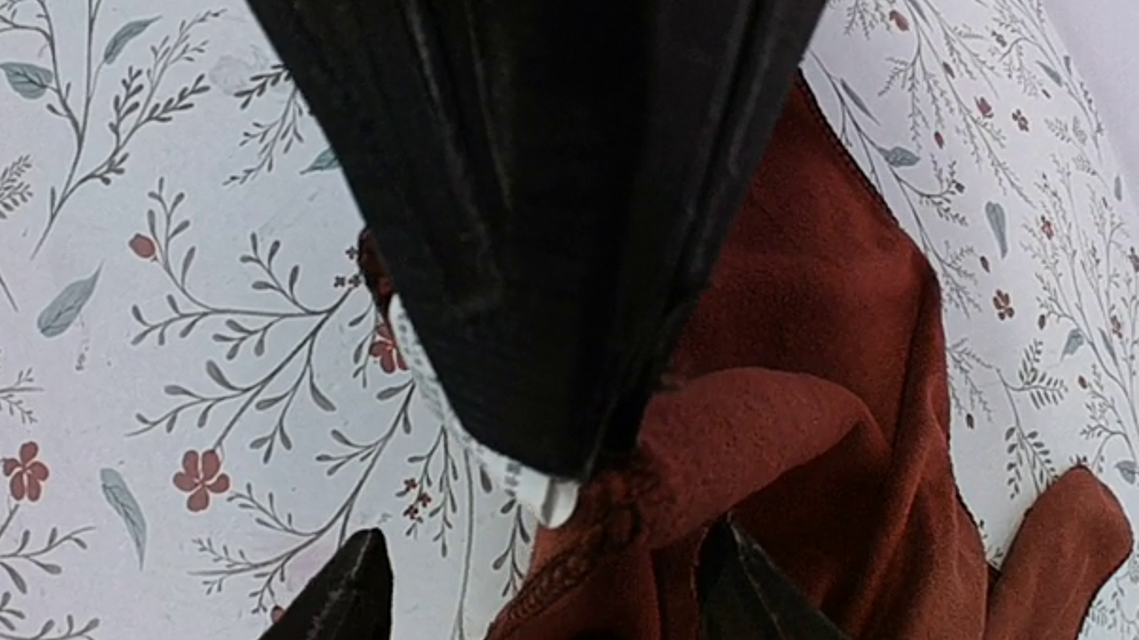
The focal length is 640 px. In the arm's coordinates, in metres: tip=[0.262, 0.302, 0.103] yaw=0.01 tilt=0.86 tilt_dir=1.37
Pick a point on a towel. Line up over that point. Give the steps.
Towel: pixel (796, 425)
Where the gripper would land: (471, 523)
Offset right in the image ~ 0.080 m
Offset up in the image ~ 0.023 m
Image right, in the arm's axes = (cos(yaw), sin(yaw)) = (cos(0.01), sin(0.01)) = (1.000, 0.010)
Image up, in the arm's axes = (-sin(yaw), cos(yaw)) = (-0.010, 1.000)
Move = offset right * image right + offset up * image up = 0.080 * (1.000, 0.010) + 0.023 * (-0.010, 1.000) = (0.080, 0.024) m
New position = tip + move = (0.262, 0.302) + (0.080, 0.024) = (0.342, 0.326) m
Distance to move = sqrt(0.080**2 + 0.024**2) = 0.084 m
Lined up before moving (within 0.02 m)? 0.084 >= 0.02, so no
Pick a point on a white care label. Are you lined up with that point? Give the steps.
White care label: pixel (548, 497)
Where the gripper would land: (471, 523)
Offset right in the image ~ -0.010 m (as if seen from straight overhead; perspective puts the point's pixel right of the landing spot)
Offset up in the image ~ 0.011 m
Image right, in the arm's axes = (cos(yaw), sin(yaw)) = (cos(0.01), sin(0.01)) = (1.000, 0.010)
Image up, in the arm's axes = (-sin(yaw), cos(yaw)) = (-0.010, 1.000)
Move = offset right * image right + offset up * image up = -0.010 * (1.000, 0.010) + 0.011 * (-0.010, 1.000) = (-0.010, 0.011) m
New position = tip + move = (0.262, 0.302) + (-0.010, 0.011) = (0.252, 0.313) m
Distance to move = sqrt((-0.010)**2 + 0.011**2) = 0.015 m
Lined up (within 0.02 m)? 0.015 < 0.02, so yes
